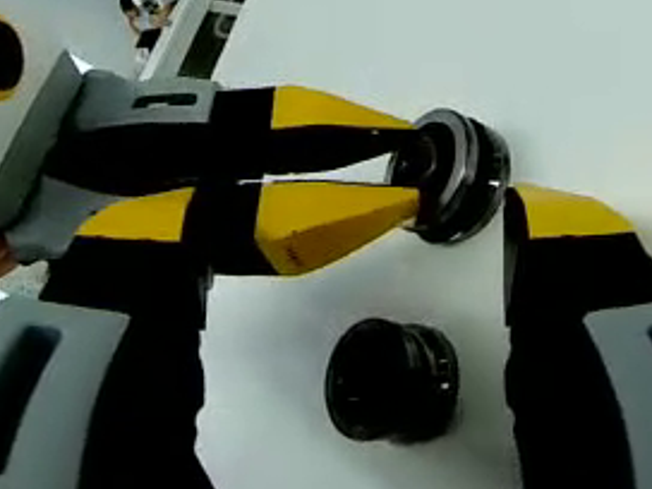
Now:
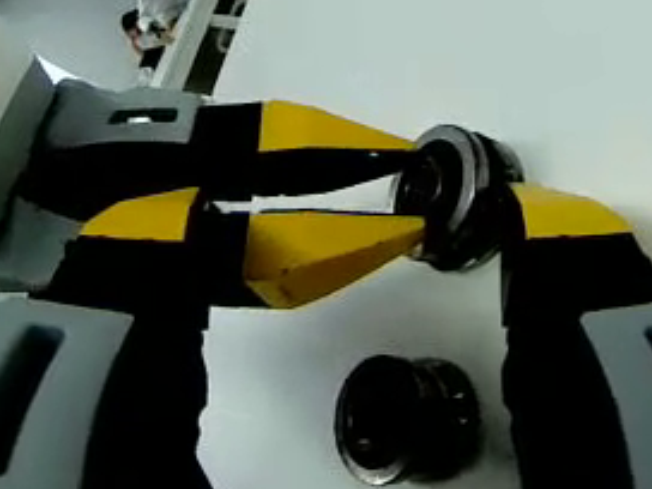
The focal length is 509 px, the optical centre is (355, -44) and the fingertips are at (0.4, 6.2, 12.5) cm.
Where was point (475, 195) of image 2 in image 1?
[466, 174]
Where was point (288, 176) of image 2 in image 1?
[297, 154]
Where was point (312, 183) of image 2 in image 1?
[319, 161]
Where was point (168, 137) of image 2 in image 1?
[188, 118]
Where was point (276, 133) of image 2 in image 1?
[288, 113]
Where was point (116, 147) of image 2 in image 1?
[138, 128]
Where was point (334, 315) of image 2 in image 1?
[334, 279]
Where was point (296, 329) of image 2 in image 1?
[299, 294]
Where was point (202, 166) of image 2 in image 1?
[218, 144]
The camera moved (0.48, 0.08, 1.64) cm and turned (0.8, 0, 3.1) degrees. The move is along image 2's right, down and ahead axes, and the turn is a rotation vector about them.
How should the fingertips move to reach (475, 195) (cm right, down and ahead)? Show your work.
Same point in image 1: (466, 174)
Lens distortion: too large to triangulate
Depth ≈ 11.7 cm
Right of the camera ≈ 3.1 cm
Down from the camera ≈ 6.1 cm
From the fingertips = (right, down, depth) − fingertips = (3.1, 6.1, 11.7) − (0.4, 6.2, 12.5) = (2.7, -0.1, -0.8) cm
Is that point where the fingertips would close? maybe
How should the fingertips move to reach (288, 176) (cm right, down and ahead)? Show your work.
Same point in image 1: (297, 154)
Lens distortion: too large to triangulate
Depth ≈ 14.2 cm
Right of the camera ≈ -2.0 cm
Down from the camera ≈ 6.6 cm
From the fingertips = (right, down, depth) − fingertips = (-2.0, 6.6, 14.2) − (0.4, 6.2, 12.5) = (-2.4, 0.4, 1.7) cm
Is that point where the fingertips would close? no
